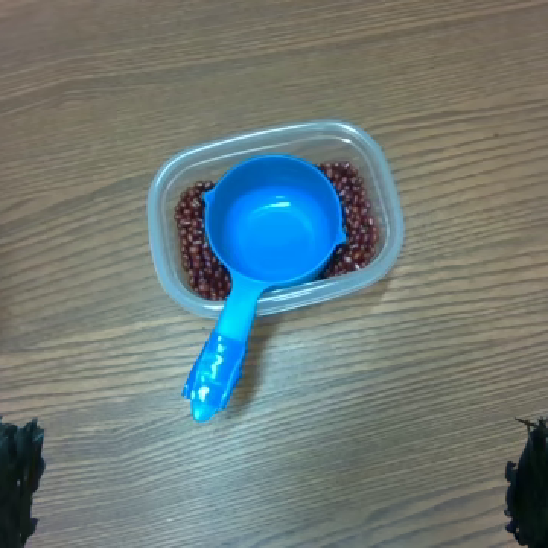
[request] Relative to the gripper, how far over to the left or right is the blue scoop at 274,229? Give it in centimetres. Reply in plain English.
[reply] The left/right displacement of the blue scoop at 274,229 relative to the tool tip is 0.8 centimeters left.
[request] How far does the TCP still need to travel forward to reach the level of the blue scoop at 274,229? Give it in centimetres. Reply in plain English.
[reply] Counting only the direction the gripper points, the blue scoop at 274,229 is ahead of the jaw tips by 27.2 centimeters.
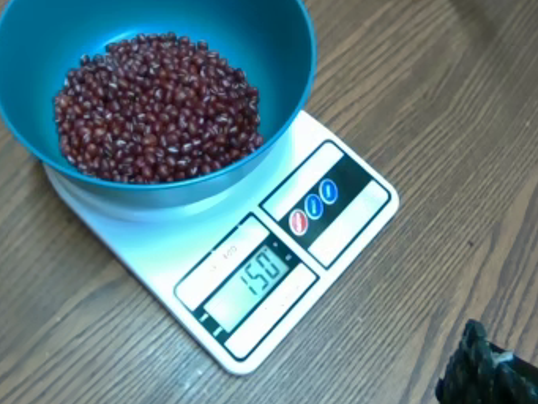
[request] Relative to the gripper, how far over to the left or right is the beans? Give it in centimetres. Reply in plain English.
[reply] The left/right displacement of the beans relative to the tool tip is 3.1 centimeters left.
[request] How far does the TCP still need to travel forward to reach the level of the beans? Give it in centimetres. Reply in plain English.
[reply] Counting only the direction the gripper points, the beans is ahead of the jaw tips by 21.3 centimeters.
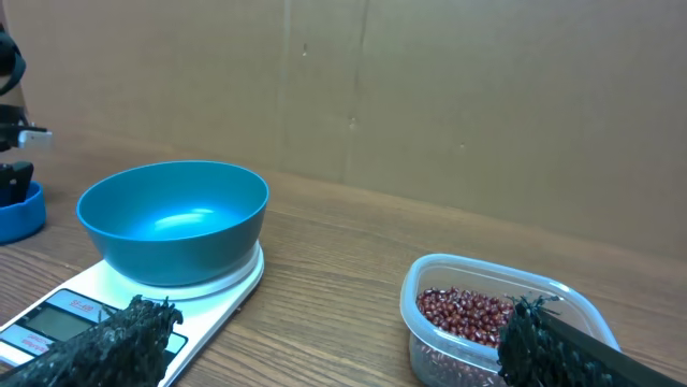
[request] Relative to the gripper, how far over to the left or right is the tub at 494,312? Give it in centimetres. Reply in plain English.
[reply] The left/right displacement of the tub at 494,312 relative to the tool tip is 13.4 centimeters right.
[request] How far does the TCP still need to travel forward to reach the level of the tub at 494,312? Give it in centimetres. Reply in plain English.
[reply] Counting only the direction the gripper points, the tub at 494,312 is ahead of the jaw tips by 16.2 centimeters.
